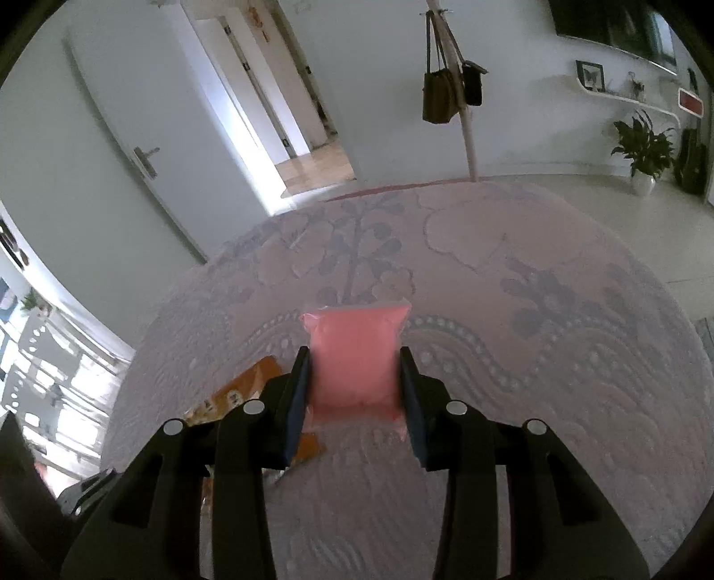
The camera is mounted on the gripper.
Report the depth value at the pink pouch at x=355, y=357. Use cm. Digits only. 11.1
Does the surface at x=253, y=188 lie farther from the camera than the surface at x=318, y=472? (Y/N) Y
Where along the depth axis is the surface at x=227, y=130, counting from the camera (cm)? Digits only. 150.3
